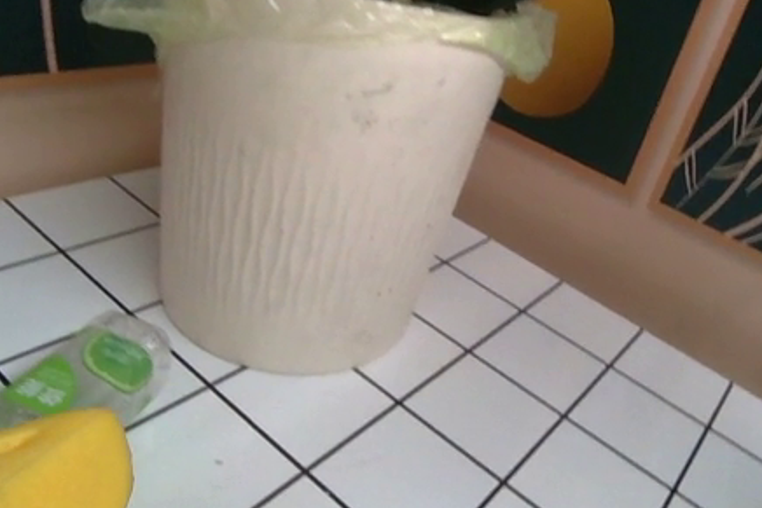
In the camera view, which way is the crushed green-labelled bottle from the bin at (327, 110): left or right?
left
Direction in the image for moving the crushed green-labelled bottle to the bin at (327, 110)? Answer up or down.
up
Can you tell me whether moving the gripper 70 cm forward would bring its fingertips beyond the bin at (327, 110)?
yes
